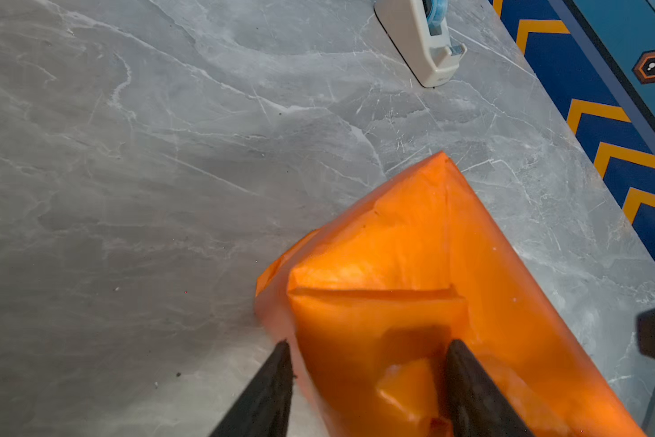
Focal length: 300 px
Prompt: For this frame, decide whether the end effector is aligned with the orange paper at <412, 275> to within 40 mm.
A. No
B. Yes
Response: B

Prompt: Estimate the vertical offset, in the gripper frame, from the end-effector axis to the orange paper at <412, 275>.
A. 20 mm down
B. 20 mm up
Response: B

